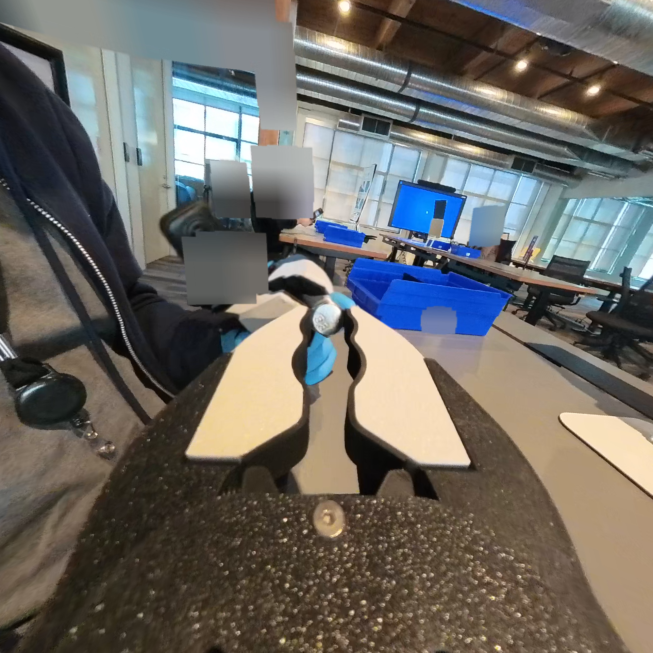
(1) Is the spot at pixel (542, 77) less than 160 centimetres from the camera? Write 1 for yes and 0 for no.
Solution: 0
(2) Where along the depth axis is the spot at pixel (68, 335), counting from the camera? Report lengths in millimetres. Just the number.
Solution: 213
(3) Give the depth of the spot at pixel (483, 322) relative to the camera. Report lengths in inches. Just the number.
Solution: 23.5
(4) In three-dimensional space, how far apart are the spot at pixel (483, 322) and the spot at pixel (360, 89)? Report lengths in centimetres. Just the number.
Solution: 513.0
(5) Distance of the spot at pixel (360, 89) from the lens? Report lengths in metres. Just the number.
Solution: 4.213
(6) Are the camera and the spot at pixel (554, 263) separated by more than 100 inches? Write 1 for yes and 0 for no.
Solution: 1
